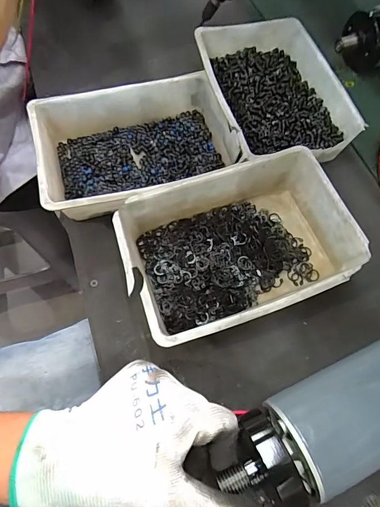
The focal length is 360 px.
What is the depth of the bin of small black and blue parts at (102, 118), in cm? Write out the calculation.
Edges: (37, 170), (237, 135)
Physical span ~ 22.0 cm
Span in pixels = sqrt((237 - 37)**2 + (170 - 135)**2) = 203 px
Distance from the camera = focal length * physical span / span in pixels = 360 * 22.0 / 203 = 39.0 cm
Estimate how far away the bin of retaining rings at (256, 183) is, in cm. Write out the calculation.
Edges: (127, 296), (356, 220)
Physical span ~ 22.8 cm
Span in pixels = sqrt((356 - 127)**2 + (296 - 220)**2) = 241 px
Distance from the camera = focal length * physical span / span in pixels = 360 * 22.8 / 241 = 34.1 cm
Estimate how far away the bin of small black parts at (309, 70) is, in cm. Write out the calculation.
Edges: (256, 22), (320, 162)
Physical span ~ 18.5 cm
Span in pixels = sqrt((320 - 256)**2 + (162 - 22)**2) = 154 px
Distance from the camera = focal length * physical span / span in pixels = 360 * 18.5 / 154 = 43.2 cm
